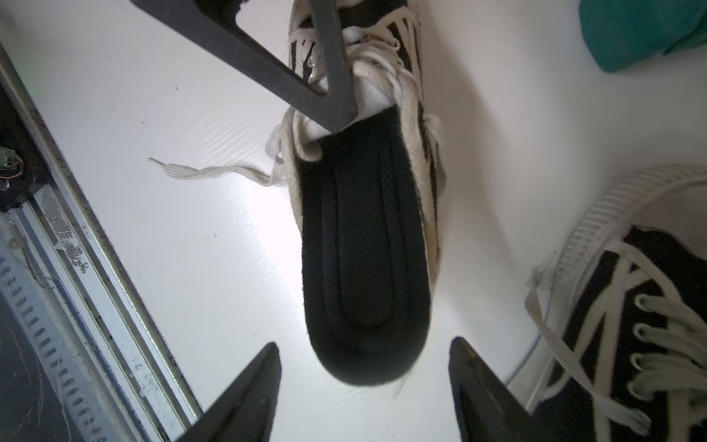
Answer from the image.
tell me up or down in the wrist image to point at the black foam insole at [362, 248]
up

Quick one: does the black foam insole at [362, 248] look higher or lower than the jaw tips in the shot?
higher

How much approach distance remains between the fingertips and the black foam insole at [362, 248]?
4.2 centimetres

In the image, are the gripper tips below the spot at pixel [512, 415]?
no

